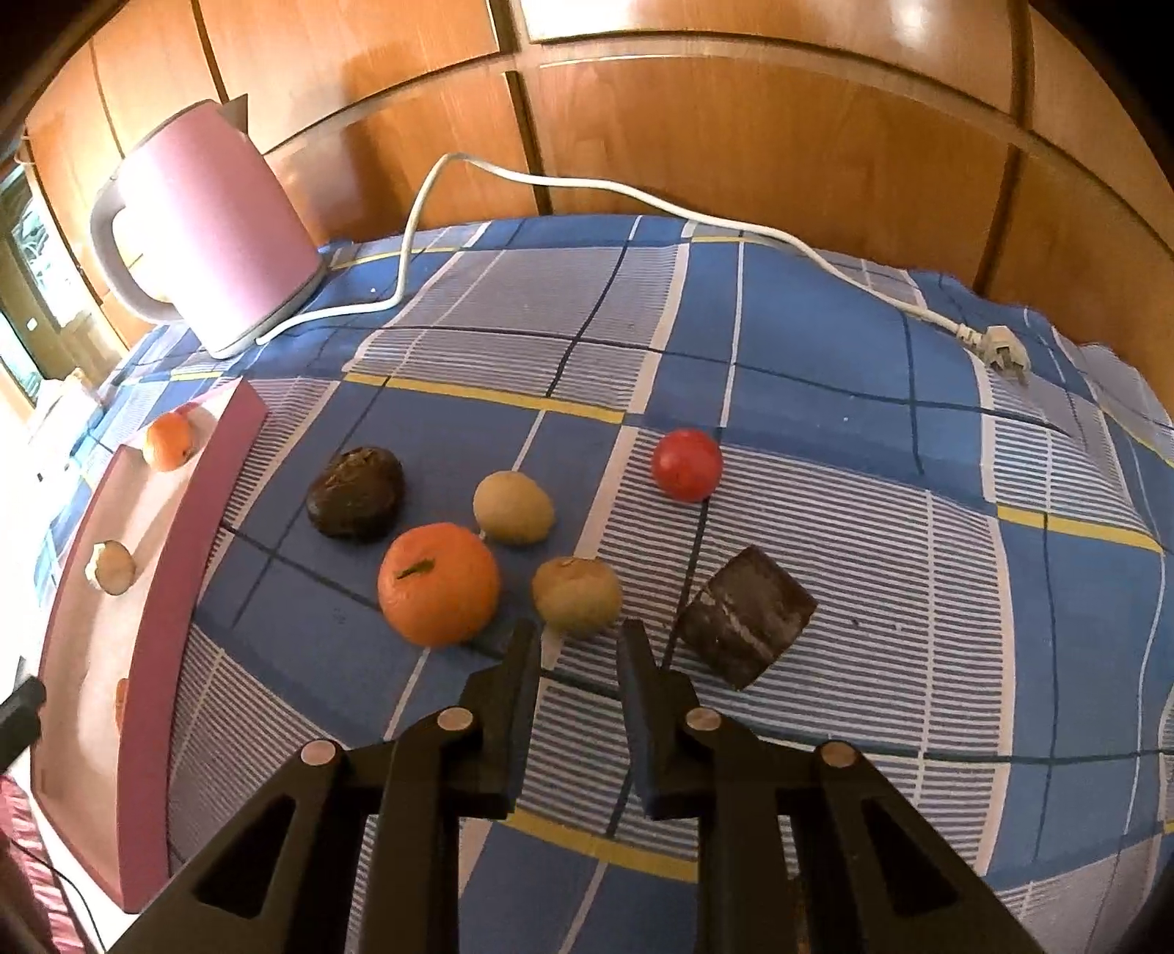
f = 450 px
Looking at the dark fuzzy fruit near (352, 501) and the shiny red tomato near (687, 459), which would be longer if you measured them in real life? Format: JSON
=> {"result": "dark fuzzy fruit"}
To reach the blue checked cloth near (927, 671), which vertical direction in the picture must the dark fuzzy fruit near (352, 501) travel? Format: JSON
=> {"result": "down"}
With the wrist camera held in place, toward which side should the blue checked cloth near (927, 671) be moved to centre it horizontally in the image? Format: JSON
=> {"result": "left"}
